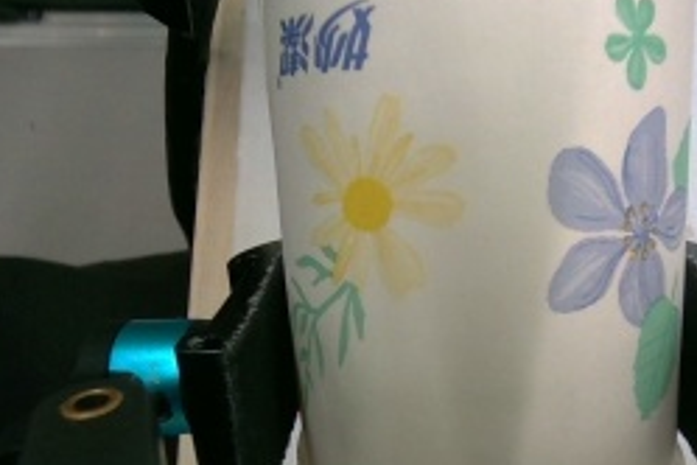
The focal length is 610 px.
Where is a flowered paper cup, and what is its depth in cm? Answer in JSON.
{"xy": [480, 275], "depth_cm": 7.5}
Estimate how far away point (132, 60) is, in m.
1.20
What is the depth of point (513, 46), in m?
0.07
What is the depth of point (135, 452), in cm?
6.4
